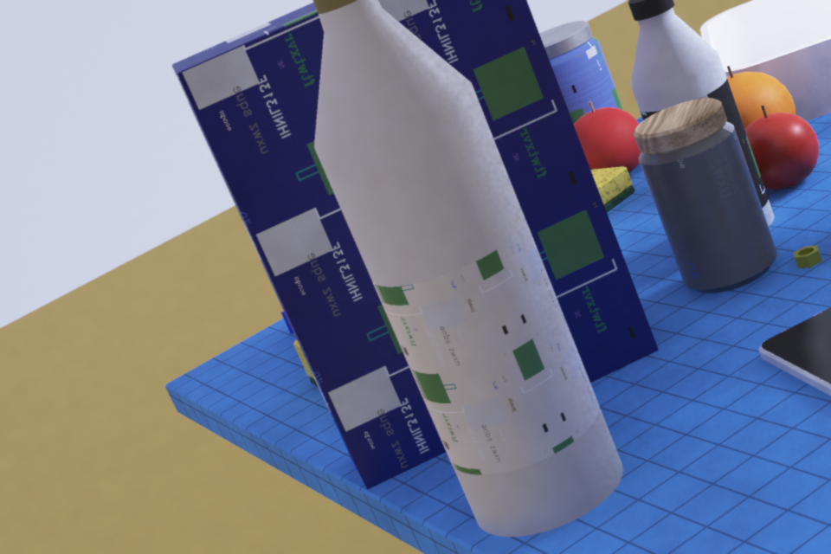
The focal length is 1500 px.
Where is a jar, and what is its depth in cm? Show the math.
Location: (705, 196)
Edges: (672, 105), (738, 286)
Size in the image = sqrt((738 - 672)^2 + (286 - 105)^2) = 193 px
Actual size ≈ 12.9 cm
Distance = focal length * actual size / size in the image = 1500 * 12.9 / 193 = 100.3 cm
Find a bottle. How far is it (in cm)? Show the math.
Location: (459, 274)
Edges: (375, 287), (528, 226)
Size in the image = sqrt((528 - 375)^2 + (287 - 226)^2) = 165 px
Actual size ≈ 8.6 cm
Distance = focal length * actual size / size in the image = 1500 * 8.6 / 165 = 78.2 cm
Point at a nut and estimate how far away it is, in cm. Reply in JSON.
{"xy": [808, 257], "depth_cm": 98.6}
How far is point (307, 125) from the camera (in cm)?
87.9
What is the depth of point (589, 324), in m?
0.946
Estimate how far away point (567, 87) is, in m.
1.371
